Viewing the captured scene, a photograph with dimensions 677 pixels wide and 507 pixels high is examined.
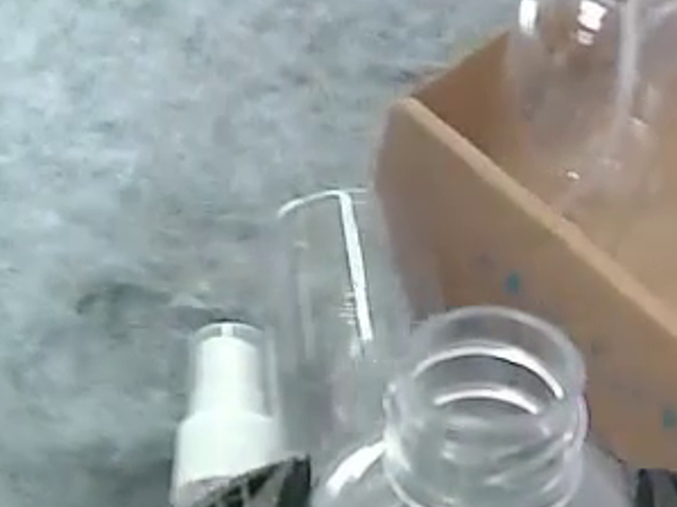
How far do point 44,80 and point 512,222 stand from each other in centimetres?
15.5

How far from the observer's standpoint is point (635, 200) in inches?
12.14

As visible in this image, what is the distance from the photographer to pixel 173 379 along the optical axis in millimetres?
263

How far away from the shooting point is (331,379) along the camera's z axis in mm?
242

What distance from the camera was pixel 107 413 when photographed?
256mm

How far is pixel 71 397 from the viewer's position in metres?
0.258

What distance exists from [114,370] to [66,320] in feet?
0.063

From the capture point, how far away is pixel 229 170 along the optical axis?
12.08 inches

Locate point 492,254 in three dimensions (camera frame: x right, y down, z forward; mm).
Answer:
(39, 0, 254)

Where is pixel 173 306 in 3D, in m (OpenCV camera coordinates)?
(-0.043, 0.014, 0.277)

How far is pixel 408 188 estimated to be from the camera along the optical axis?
26.9 cm

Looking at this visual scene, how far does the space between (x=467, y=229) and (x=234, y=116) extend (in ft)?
0.316

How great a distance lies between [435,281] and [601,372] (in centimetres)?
5.4

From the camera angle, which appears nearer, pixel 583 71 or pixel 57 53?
pixel 583 71

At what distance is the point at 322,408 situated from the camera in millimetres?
241

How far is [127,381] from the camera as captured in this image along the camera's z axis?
0.860 ft

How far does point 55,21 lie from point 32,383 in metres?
0.128

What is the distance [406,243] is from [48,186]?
0.099 meters

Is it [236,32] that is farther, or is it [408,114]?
[236,32]

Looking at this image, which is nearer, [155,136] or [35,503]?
[35,503]

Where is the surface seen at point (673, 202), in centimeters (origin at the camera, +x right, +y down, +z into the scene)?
(10.9, -1.7, 32.3)
